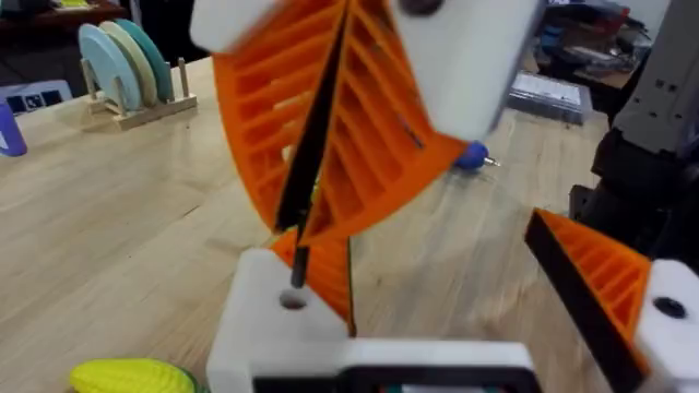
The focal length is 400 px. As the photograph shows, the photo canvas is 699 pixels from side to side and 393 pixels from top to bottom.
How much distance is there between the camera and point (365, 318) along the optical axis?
1.121ft

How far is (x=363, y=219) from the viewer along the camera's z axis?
0.433 ft

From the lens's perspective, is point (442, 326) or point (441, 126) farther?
point (442, 326)

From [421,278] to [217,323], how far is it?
19.0 cm

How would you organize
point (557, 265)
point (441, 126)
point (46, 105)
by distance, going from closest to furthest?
1. point (441, 126)
2. point (557, 265)
3. point (46, 105)

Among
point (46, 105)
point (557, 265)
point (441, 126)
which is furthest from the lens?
point (46, 105)

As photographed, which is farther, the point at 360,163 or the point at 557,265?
the point at 557,265

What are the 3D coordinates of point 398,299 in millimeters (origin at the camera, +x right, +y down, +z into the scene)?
(47, 91, 363)

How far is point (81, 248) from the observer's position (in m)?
0.362

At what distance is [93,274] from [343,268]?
0.917ft

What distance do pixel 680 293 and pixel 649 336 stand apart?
0.030 m

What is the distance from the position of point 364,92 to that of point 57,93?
159.1 cm

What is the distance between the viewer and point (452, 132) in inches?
4.23

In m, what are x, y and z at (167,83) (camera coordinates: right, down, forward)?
(-0.250, -0.164, 0.556)

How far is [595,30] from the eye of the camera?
4.643ft

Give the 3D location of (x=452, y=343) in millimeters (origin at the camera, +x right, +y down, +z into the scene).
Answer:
(24, 32, 88)

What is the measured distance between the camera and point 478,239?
447mm

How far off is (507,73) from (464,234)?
0.374 metres

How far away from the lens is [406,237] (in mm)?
435

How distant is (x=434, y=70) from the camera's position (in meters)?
0.105

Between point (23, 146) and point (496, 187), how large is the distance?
0.590 metres

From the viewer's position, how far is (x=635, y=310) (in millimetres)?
141
